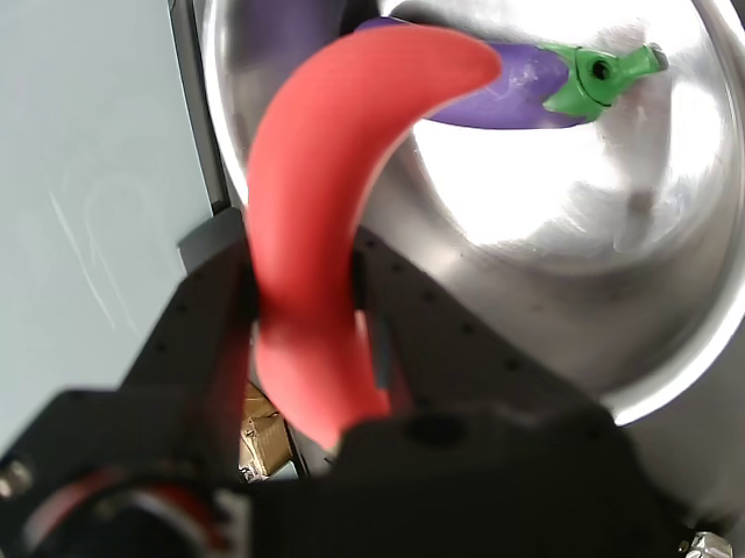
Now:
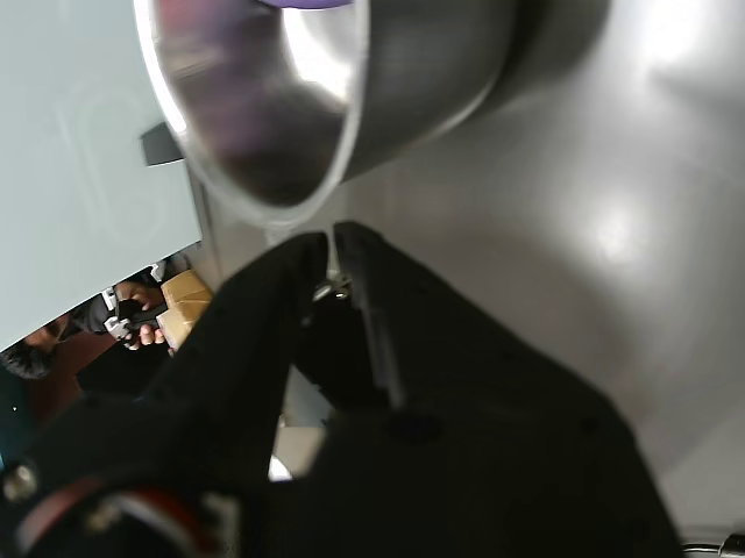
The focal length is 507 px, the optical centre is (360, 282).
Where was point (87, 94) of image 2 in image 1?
[112, 198]
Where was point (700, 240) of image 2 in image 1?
out of view
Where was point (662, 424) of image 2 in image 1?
out of view
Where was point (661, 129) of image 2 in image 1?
out of view
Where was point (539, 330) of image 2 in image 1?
[688, 439]
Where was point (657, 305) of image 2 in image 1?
out of view
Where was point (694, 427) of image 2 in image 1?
out of view
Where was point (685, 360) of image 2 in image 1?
out of view
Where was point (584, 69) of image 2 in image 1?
out of view
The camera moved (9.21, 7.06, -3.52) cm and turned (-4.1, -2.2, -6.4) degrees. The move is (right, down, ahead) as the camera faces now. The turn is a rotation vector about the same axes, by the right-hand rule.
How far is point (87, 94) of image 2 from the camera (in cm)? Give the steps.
Same point in image 1: (112, 198)
Lens distortion: too large to triangulate
Depth by eye ≈ 41.7 cm
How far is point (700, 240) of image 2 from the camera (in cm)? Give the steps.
Same point in image 1: out of view, so can't triangulate
Depth by eye ≈ 16.4 cm
